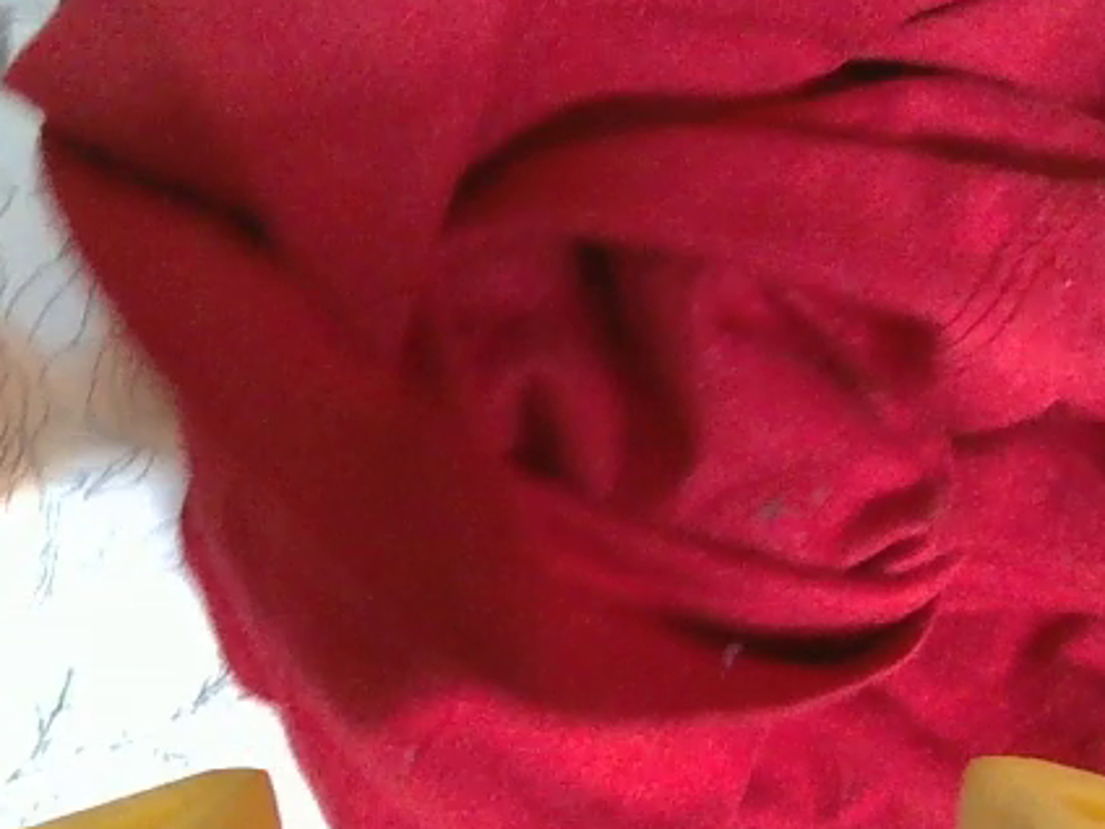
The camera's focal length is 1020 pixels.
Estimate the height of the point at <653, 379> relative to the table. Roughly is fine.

0.05 m.

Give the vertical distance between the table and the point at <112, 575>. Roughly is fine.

0.00 m.

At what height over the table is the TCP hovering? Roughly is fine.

0.11 m.

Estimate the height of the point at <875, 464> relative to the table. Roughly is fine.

0.06 m.

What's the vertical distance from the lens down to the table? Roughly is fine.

0.20 m.

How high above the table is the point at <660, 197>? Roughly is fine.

0.06 m.

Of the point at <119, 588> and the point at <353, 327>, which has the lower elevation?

The point at <119, 588>.

